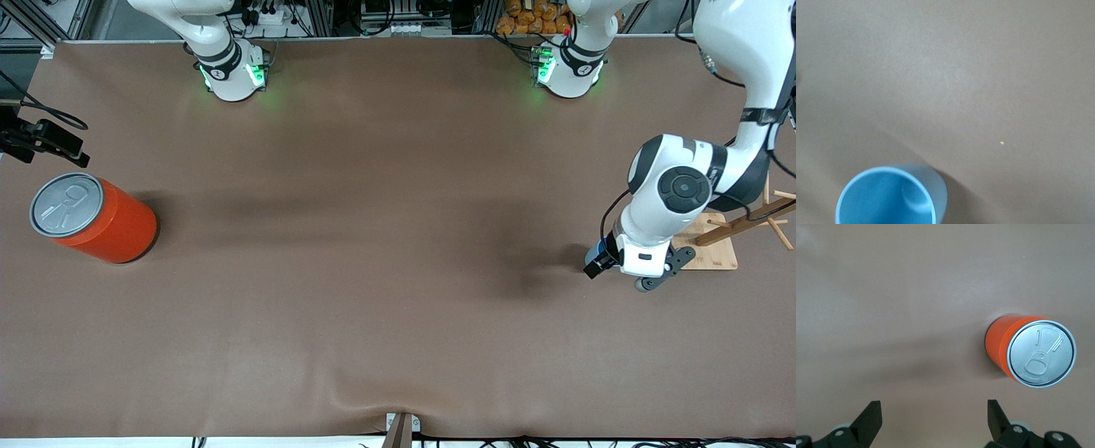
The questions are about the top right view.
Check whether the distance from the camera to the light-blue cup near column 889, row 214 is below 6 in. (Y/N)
N

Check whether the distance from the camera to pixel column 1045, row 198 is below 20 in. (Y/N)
Y

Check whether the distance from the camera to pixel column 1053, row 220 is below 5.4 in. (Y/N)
N

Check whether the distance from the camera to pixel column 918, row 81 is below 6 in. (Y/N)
N

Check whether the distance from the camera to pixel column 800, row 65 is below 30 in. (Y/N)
Y

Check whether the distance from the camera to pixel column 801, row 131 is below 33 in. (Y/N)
Y

